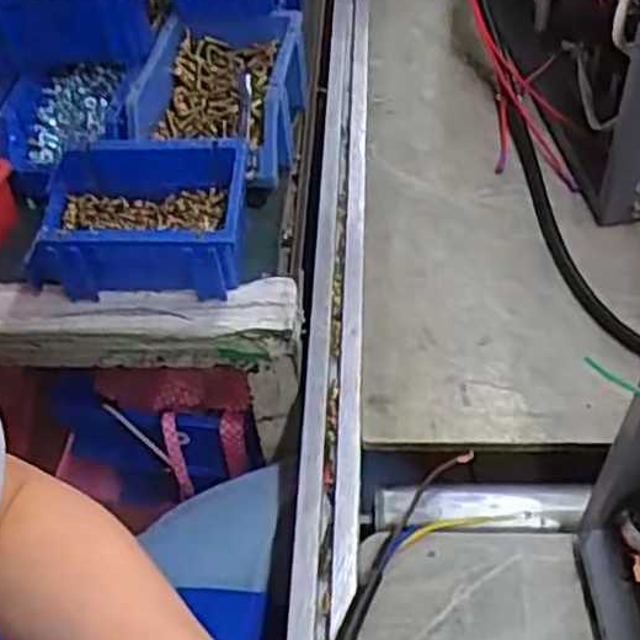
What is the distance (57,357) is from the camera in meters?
0.648

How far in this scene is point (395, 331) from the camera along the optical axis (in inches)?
25.19

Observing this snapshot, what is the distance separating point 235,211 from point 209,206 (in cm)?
5.7

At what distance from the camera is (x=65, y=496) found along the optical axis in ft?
1.400

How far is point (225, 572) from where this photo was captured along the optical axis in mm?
631

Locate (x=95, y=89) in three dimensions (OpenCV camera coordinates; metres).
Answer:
(-0.198, -0.203, 0.752)

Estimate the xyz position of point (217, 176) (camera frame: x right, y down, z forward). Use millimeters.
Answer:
(-78, -109, 647)

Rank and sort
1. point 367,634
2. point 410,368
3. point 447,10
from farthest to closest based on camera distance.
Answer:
1. point 447,10
2. point 410,368
3. point 367,634

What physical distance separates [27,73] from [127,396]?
0.313 m

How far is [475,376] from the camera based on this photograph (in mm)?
606

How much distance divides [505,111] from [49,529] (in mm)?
558

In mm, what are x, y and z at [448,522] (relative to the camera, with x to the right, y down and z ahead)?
(82, 129, 548)

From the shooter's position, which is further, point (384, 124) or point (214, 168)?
point (384, 124)

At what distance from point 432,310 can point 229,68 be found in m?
0.293

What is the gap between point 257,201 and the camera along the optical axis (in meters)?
0.702

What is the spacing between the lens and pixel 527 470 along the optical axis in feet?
1.882

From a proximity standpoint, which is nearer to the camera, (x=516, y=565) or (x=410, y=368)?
(x=516, y=565)

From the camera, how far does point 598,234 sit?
68.9 centimetres

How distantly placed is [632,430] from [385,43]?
21.52 inches

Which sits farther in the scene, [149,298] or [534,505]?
[149,298]

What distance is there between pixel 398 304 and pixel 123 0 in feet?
1.084

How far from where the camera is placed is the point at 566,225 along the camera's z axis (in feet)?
2.259

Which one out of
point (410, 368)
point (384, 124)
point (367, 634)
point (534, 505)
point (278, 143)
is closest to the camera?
point (367, 634)
